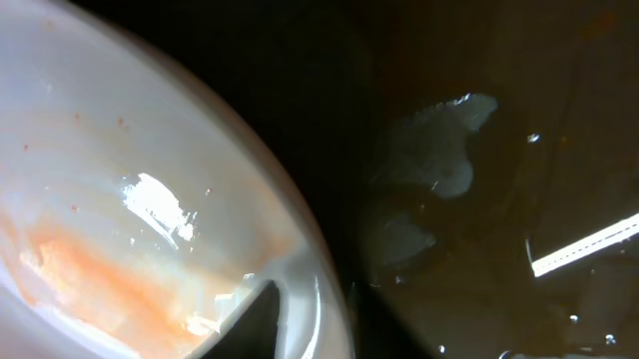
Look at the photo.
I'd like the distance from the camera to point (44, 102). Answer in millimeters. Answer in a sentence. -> The camera sees point (44, 102) at a depth of 93 mm.
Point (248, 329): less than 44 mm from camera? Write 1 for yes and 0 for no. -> 0
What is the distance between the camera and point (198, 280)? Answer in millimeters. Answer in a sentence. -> The z-distance from the camera to point (198, 280) is 106 mm.
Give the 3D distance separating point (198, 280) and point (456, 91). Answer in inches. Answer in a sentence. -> Point (198, 280) and point (456, 91) are 3.7 in apart.
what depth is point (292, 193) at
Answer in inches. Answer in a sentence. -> Point (292, 193) has a depth from the camera of 3.4 in.
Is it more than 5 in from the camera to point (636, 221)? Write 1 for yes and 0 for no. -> 0
